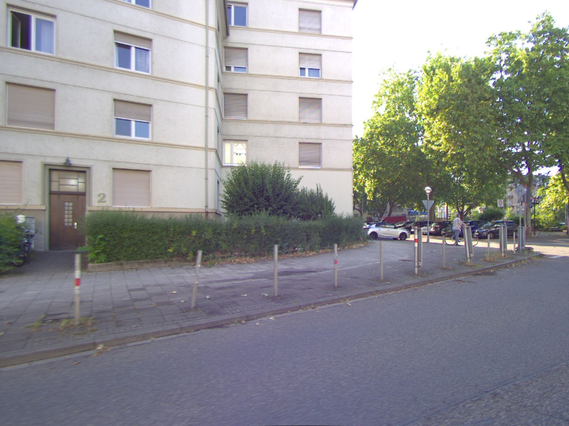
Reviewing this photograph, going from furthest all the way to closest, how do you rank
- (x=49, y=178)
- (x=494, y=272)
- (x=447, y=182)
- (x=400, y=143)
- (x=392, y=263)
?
(x=447, y=182), (x=400, y=143), (x=49, y=178), (x=392, y=263), (x=494, y=272)

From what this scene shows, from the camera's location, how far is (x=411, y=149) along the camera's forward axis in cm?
4430

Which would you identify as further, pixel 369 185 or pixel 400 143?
pixel 369 185

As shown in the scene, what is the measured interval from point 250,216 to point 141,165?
720cm

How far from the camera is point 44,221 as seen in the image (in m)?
15.0

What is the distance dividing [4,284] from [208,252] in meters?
4.88

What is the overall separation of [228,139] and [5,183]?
12.3m

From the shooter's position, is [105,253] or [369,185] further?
[369,185]

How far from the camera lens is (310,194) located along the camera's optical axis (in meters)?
18.8

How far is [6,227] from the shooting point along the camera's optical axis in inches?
393

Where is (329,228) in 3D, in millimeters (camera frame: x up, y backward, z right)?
(-641, -15410, 1990)

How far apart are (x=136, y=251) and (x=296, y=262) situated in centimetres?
462

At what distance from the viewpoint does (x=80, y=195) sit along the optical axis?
52.3ft

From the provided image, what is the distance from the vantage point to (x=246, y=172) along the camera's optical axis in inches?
576

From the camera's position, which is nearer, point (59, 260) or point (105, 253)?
point (105, 253)

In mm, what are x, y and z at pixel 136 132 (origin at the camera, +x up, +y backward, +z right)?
(4303, -20026, -8192)

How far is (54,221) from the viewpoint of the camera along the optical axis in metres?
15.5

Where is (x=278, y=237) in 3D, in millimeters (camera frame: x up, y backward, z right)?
(-875, -12853, -214)

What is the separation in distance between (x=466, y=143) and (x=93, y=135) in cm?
2401

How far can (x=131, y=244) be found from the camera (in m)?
9.90

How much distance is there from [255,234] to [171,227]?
117 inches

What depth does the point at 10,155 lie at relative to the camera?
14.5 meters

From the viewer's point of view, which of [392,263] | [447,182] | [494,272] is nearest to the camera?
[494,272]
